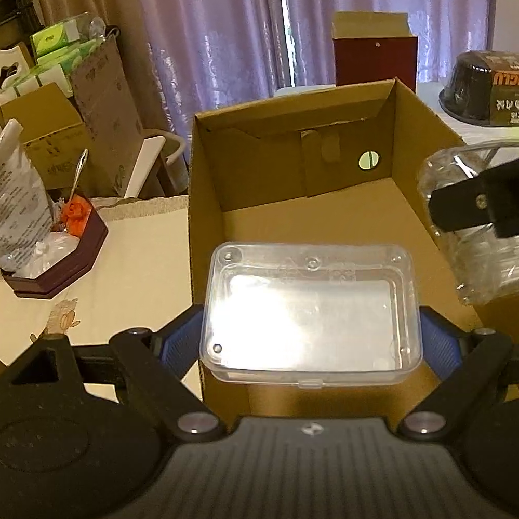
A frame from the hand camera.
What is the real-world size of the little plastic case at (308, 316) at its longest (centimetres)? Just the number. 7.6
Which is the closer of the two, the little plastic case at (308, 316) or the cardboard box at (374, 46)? little plastic case
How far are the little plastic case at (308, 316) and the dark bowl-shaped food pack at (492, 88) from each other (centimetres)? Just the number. 51.4
